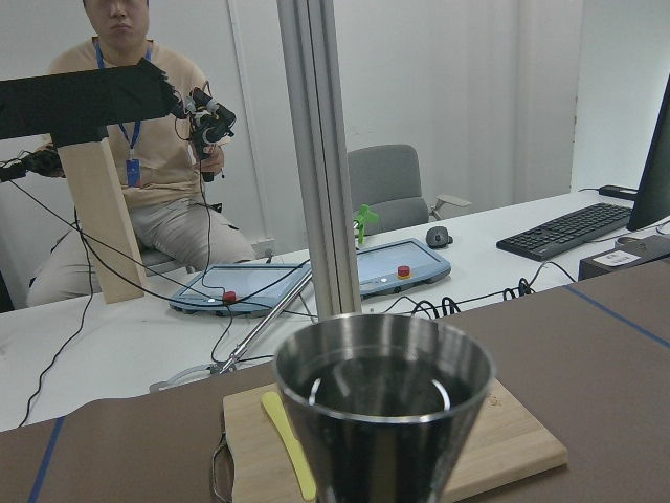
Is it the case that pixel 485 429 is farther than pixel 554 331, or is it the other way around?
pixel 554 331

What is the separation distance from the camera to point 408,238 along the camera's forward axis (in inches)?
54.39

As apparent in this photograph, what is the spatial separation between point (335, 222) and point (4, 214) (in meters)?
2.208

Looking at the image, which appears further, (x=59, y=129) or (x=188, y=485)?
(x=59, y=129)

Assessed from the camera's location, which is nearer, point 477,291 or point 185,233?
point 477,291

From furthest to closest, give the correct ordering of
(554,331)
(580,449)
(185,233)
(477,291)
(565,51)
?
(565,51) → (185,233) → (477,291) → (554,331) → (580,449)

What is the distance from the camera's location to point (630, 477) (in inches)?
18.28

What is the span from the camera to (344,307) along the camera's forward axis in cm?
68.7

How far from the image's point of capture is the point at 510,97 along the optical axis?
2.524 meters

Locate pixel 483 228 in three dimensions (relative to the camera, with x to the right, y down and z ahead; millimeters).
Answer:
(428, -73, 1414)

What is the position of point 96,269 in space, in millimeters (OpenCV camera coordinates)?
(-581, 38, 1185)

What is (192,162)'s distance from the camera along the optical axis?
5.337ft

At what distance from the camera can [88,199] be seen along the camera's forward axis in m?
1.136

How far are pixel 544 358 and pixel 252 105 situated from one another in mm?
2115

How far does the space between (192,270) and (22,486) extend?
96.2 cm

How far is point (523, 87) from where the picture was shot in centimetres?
244.7

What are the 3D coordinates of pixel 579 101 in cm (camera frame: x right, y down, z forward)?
(108.4, -68.0, 216.0)

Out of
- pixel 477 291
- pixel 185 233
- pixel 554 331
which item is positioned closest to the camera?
pixel 554 331

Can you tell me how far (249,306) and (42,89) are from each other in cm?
63.9

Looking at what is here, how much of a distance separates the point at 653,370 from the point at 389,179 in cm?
162.9

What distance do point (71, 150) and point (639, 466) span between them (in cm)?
117.3

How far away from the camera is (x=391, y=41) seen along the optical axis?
100.54 inches

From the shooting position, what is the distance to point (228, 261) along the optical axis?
1420 millimetres
